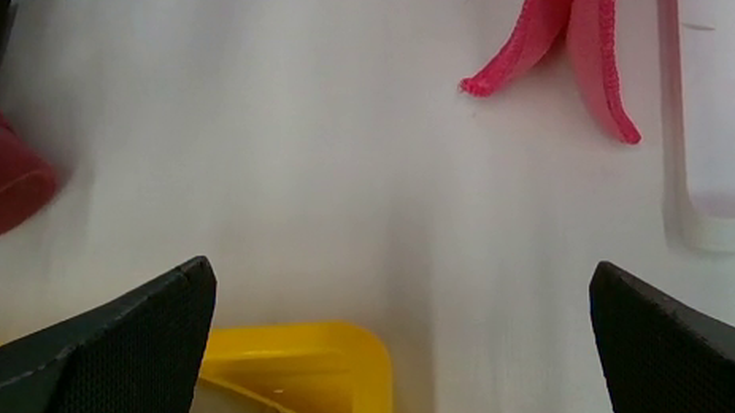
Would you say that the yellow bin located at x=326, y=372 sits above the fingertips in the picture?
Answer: No.
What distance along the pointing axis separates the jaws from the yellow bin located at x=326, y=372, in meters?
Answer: 0.025m from the fingertips.
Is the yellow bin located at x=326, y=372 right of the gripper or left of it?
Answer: left
